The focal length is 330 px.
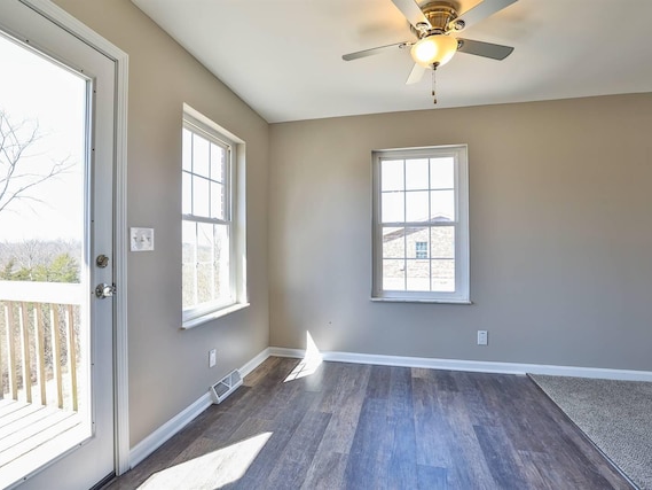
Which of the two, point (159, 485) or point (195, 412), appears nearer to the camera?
point (159, 485)

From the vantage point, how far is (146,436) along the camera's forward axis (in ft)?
5.99

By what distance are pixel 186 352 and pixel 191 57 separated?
1960 mm

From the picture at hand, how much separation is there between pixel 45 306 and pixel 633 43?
3.58 meters

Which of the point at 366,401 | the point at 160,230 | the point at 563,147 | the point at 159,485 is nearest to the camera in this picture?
the point at 159,485

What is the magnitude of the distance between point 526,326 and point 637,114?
6.57 feet

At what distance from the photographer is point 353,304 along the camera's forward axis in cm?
328

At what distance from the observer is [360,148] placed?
328 cm

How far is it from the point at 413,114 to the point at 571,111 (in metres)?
1.33

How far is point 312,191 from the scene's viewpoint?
337 cm

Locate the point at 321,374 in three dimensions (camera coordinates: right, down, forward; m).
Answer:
(-0.04, 1.15, 2.95)

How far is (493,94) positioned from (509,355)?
228 cm

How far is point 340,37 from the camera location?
204 centimetres

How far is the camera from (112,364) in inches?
63.7

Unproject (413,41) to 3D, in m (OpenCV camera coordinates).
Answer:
(0.53, -1.23, 2.01)

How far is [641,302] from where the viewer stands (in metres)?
2.80

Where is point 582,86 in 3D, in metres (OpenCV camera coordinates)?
(2.06, -1.27, 2.68)

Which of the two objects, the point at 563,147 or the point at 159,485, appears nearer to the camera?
the point at 159,485

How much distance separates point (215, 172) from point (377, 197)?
5.05 ft

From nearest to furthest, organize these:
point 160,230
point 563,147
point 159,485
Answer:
1. point 159,485
2. point 160,230
3. point 563,147

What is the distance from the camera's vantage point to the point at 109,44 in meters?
1.59

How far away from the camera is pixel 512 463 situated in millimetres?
1771

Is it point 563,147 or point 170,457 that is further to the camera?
point 563,147
